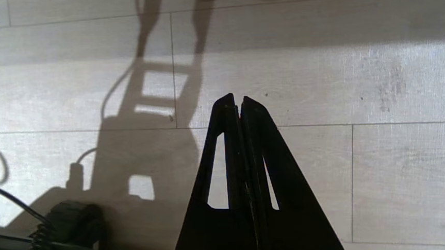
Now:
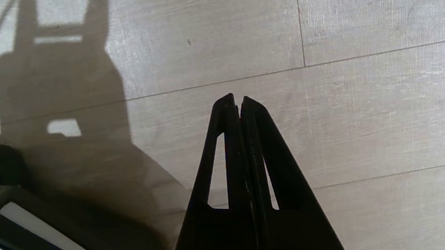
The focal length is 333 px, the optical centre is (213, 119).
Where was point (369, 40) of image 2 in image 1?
[414, 233]
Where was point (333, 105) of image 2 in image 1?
out of view
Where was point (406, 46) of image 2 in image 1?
out of view
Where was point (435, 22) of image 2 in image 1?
out of view
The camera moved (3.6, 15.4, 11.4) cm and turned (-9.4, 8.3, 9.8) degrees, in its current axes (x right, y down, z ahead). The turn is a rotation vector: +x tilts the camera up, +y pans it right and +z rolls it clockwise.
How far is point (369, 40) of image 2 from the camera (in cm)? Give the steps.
Same point in image 1: (414, 233)
Lens distortion: small
Corrected for the turn = (414, 233) rotated by (9.4, -8.3, -9.8) degrees = (358, 141)
Shift in y = 141 − 40 = 101 px
Pixels from centre = 141 − 119 = 22 px
Depth = (focal length × move down − pixels from centre × move ahead) / shift = (333 × 15.4 − 22 × 11.4) / 101 = (5128.2 − 250.8) / 101 = 4877.4 / 101 = 48.3 cm
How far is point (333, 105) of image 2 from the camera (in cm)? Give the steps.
Same point in image 1: out of view, so can't triangulate
Depth by eye ≈ 50.2 cm
